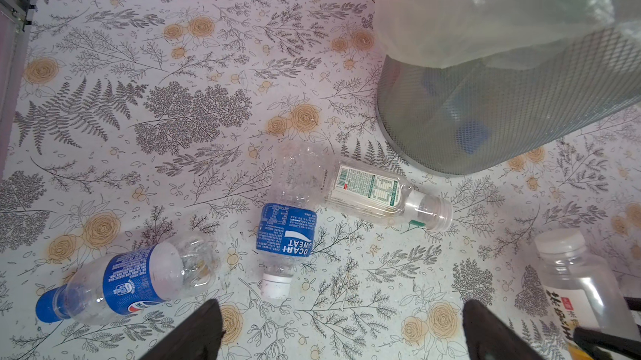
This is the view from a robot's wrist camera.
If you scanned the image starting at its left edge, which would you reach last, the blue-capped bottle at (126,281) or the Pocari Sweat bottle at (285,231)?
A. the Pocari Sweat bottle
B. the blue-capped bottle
A. the Pocari Sweat bottle
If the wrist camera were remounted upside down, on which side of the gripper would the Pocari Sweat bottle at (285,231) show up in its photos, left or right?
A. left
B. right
B. right
